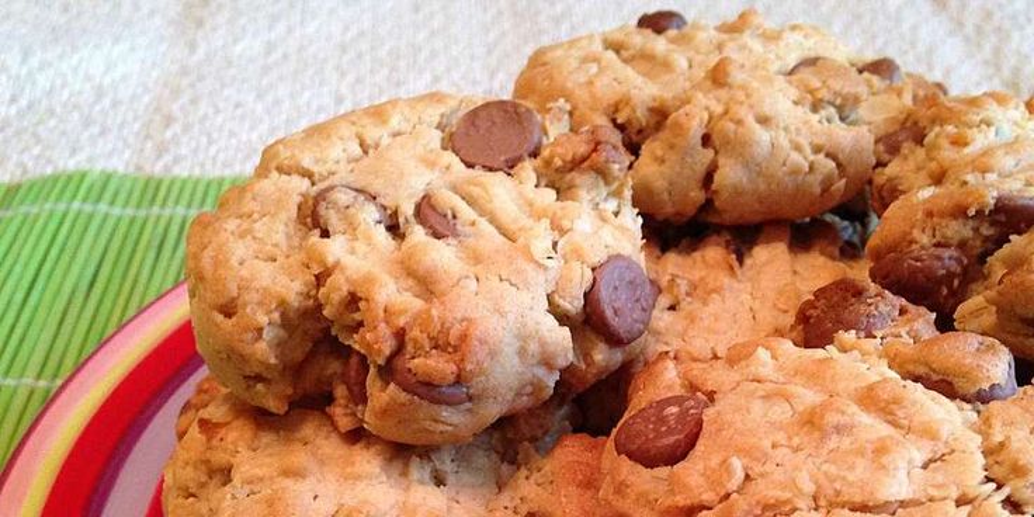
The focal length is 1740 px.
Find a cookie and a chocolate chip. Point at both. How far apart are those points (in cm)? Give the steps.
Cookie: pixel (423, 267), depth ≈ 22.9 cm
Chocolate chip: pixel (977, 395), depth ≈ 21.6 cm
Gap across the image ≈ 7.1 cm
Depth gap = 22.9 - 21.6 = 1.3 cm
Distance = √(gap across the image² + depth gap²) = √(7.1² + 1.3²) = 7.2 cm
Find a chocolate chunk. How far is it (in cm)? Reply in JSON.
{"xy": [925, 277], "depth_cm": 23.6}
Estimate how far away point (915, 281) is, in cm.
23.7
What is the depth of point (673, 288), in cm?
25.8
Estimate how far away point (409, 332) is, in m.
0.22
